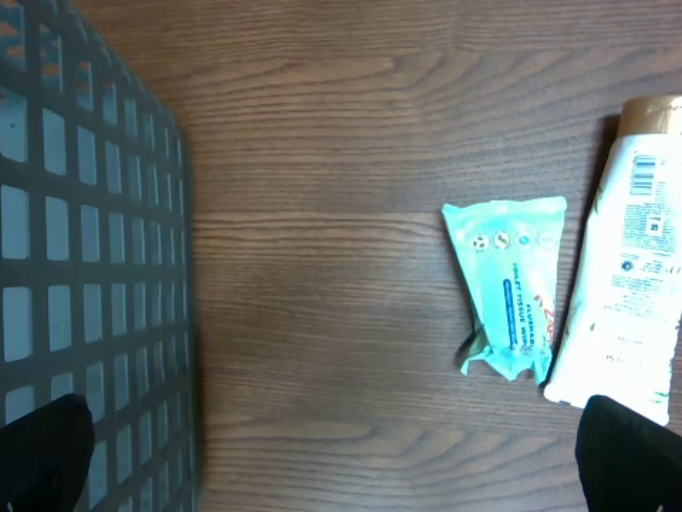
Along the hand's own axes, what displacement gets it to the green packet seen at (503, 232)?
right: 12.1cm / down: 5.1cm / forward: 22.0cm

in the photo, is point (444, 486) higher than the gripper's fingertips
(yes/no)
no

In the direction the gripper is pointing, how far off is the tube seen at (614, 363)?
about 17.3cm

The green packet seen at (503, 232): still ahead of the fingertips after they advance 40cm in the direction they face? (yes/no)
no

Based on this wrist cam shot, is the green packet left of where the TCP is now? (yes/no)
no

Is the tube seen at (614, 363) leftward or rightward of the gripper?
right

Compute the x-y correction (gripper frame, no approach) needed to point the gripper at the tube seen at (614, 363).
right: 19.2cm / down: 12.6cm

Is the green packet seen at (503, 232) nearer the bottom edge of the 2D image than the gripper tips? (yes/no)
no

